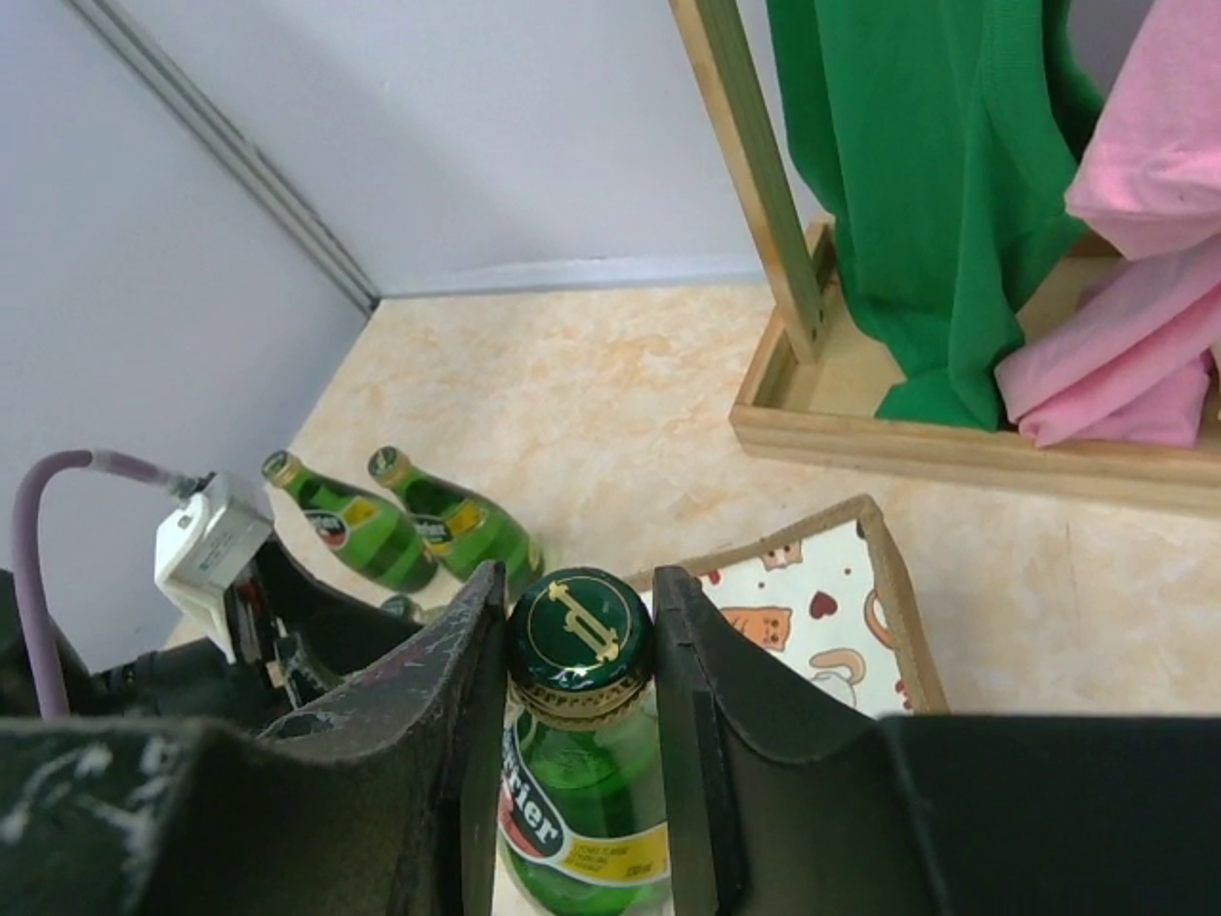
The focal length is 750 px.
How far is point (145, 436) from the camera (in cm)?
84.1
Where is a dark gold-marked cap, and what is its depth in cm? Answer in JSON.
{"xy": [579, 624], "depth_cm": 13.3}
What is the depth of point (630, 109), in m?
0.67
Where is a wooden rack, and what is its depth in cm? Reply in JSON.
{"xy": [815, 382], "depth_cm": 63.0}
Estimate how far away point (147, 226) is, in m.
0.83
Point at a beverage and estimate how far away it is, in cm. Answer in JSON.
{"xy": [363, 525], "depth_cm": 62.2}
